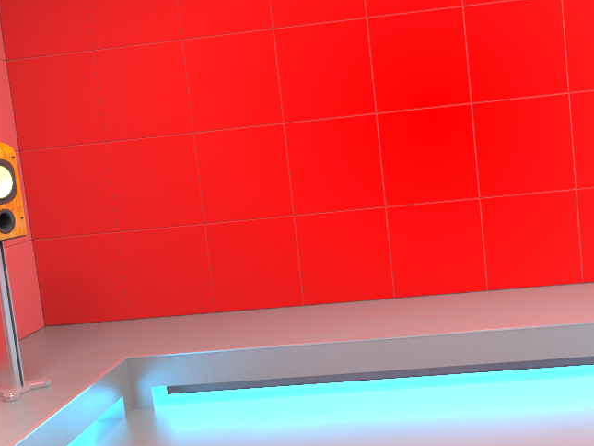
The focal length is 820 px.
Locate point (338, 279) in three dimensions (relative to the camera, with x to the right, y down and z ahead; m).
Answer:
(0.23, 0.31, 4.44)

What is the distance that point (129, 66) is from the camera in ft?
14.7

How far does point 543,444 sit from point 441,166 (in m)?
1.77

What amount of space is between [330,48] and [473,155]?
94 cm

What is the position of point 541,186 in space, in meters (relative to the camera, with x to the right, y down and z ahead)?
(1.28, -0.19, 4.20)

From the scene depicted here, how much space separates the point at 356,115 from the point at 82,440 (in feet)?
6.81

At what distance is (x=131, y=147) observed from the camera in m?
4.54

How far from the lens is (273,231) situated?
14.7 feet

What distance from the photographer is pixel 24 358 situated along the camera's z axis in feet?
13.3

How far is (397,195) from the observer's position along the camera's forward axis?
14.2ft

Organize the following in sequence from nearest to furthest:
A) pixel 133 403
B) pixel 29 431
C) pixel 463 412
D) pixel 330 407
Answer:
pixel 29 431, pixel 463 412, pixel 330 407, pixel 133 403

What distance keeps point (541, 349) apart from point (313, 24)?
6.65 feet

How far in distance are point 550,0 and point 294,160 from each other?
5.12ft

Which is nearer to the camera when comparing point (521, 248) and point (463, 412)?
point (463, 412)

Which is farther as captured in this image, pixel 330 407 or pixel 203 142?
pixel 203 142

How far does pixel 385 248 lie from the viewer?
4.38 meters

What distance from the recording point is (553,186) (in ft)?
13.8

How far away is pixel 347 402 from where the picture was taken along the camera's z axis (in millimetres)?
3592

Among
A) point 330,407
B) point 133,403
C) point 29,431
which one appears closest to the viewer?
point 29,431

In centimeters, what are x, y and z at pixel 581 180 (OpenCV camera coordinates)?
(148, -22, 417)

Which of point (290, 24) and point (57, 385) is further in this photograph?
point (290, 24)

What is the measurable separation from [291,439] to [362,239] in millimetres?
1428

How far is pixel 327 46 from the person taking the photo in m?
4.29
